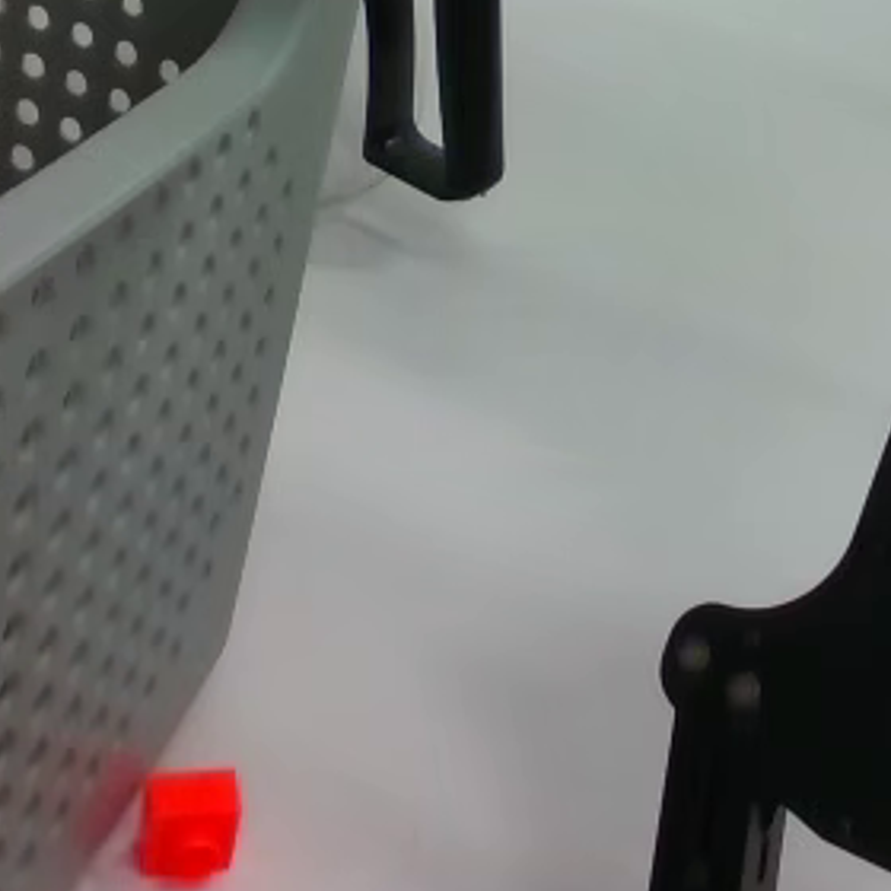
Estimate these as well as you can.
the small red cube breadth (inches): 0.6
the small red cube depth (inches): 13.3
